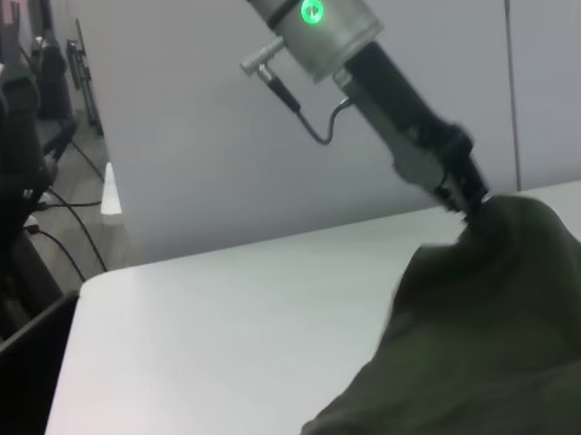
**Question:** Which one is closer to the lens, the spot seen at column 541, row 381 or the spot at column 333, row 240, in this image?
**Answer:** The spot seen at column 541, row 381.

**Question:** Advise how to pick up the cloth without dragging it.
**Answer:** Pinch it firmly and lift slowly.

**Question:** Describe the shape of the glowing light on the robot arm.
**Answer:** The glowing light is shaped like a round ring.

**Question:** Say the depth of the spot at column 254, row 327. (in centimetres)
**Answer:** ~65.7 cm.

**Question:** In terms of distance from the camera, by what margin does the spot at column 560, row 150 exceed the spot at column 359, row 271, in centimetres?
**Answer:** ~13.9 cm.

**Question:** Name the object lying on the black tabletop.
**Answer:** The tabletop is white; a dark green cloth lies on it.

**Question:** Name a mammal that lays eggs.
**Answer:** The platypus is a mammal that lays eggs.

**Question:** How far is the spot at column 359, row 271 from the spot seen at column 541, row 381, in centimetres?
**Answer:** ~25.4 cm.

